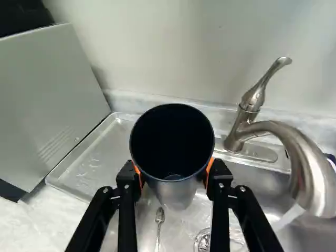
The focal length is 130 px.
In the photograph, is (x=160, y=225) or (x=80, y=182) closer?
(x=80, y=182)

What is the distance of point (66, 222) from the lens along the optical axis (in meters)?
0.296

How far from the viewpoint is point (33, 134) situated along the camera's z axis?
0.287 metres

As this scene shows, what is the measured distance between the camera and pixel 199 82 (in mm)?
399

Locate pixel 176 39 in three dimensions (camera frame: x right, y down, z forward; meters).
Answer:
(0.011, -0.247, 0.338)

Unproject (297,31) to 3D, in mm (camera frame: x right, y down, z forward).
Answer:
(271, -215, 258)

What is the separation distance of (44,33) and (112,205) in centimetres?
40.4

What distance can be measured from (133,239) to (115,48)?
492 millimetres

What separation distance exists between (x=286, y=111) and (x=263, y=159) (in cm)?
16.5

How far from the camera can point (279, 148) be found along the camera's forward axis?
0.395 meters

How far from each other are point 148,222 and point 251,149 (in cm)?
42.1

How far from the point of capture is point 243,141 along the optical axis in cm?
33.9

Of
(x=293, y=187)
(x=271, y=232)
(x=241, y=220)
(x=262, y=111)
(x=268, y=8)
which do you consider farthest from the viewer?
(x=262, y=111)

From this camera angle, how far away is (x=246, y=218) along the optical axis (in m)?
0.101

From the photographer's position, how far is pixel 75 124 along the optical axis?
38.4 centimetres

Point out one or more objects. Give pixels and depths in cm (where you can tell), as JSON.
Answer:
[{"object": "cup", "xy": [176, 191]}, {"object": "spoon", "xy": [159, 225], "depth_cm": 43.1}, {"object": "silver tray", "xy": [78, 171], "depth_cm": 36.8}, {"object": "faucet", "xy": [294, 147], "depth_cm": 16.2}]

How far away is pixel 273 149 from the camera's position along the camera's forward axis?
0.392 metres

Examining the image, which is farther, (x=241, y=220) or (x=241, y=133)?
(x=241, y=133)
